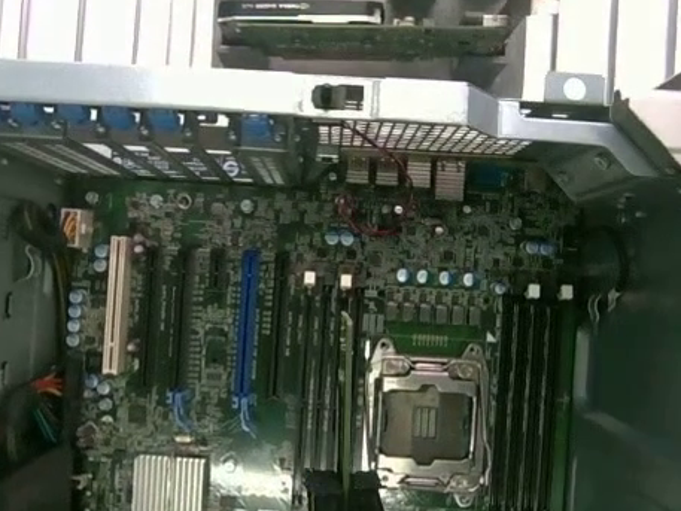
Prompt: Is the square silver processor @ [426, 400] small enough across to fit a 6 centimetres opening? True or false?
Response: False

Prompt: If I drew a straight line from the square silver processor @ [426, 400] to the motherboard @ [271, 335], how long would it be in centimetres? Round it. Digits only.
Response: 10

